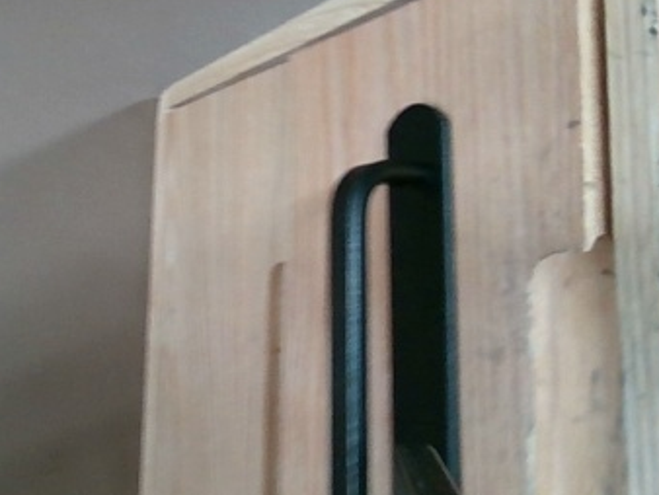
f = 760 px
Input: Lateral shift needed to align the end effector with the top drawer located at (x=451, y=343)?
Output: 7.9 centimeters right
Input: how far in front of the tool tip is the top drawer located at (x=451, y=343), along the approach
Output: ~5.6 centimeters
